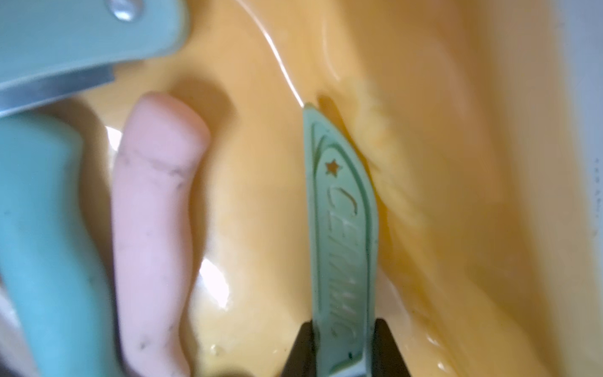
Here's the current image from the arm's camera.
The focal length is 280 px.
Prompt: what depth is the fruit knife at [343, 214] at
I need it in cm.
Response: roughly 7.6 centimetres

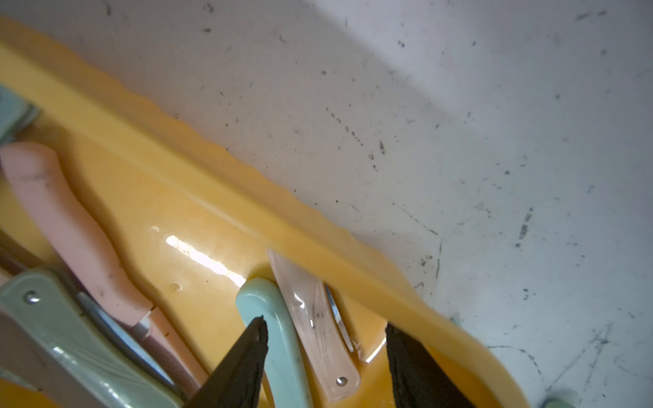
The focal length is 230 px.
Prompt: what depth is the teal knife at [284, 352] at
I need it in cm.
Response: roughly 11.2 centimetres

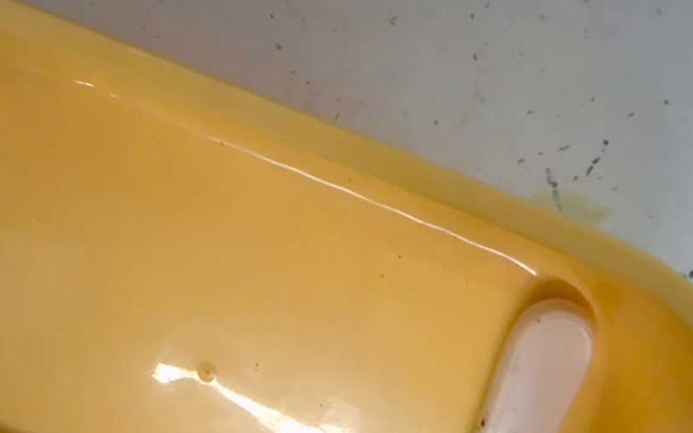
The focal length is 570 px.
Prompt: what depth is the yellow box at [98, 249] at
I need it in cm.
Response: roughly 17.3 centimetres

